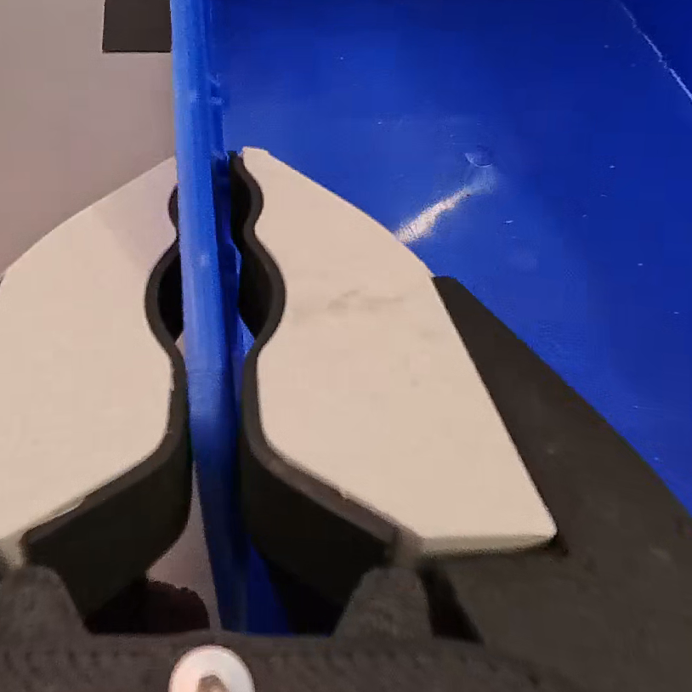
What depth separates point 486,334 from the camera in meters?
0.091

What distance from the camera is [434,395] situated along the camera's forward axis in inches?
3.24

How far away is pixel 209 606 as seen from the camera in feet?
0.555

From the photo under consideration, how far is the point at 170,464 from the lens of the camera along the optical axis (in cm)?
7.2

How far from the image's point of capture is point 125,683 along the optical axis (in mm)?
53
